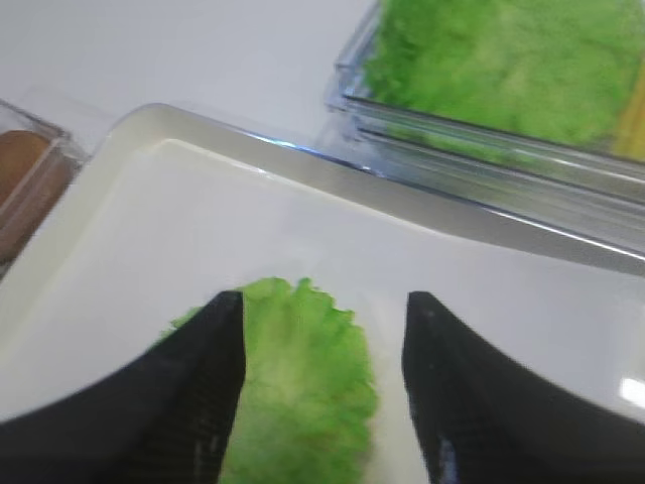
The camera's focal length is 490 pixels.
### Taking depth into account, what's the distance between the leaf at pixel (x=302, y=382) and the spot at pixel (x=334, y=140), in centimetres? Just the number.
13.9

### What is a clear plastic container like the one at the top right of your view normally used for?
It is normally used for holding and storing things, such as food ingredients, while keeping them visible.

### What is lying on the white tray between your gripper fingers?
A green, ruffled piece that looks like lettuce is lying on the white tray.

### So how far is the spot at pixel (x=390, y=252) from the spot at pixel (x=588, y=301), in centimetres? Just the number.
8.6

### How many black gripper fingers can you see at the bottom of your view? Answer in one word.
Two

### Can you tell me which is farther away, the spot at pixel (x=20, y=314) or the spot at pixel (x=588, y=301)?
spot at pixel (x=20, y=314)

